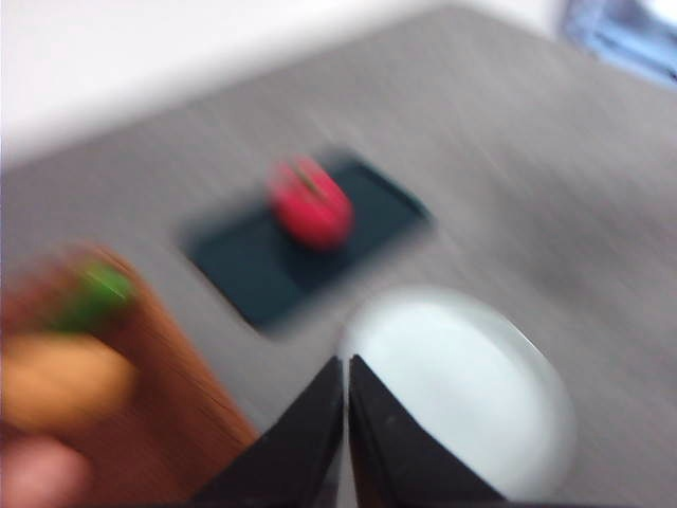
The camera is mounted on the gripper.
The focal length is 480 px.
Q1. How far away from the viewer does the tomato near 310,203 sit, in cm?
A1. 53.0 centimeters

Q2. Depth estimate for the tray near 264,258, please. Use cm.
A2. 53.9 centimeters

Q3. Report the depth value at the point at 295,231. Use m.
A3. 0.539 meters

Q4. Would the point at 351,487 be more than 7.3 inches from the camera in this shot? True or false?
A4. true

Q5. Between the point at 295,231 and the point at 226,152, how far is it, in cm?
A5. 21.2 centimeters

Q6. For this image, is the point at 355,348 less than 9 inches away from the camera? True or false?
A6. false

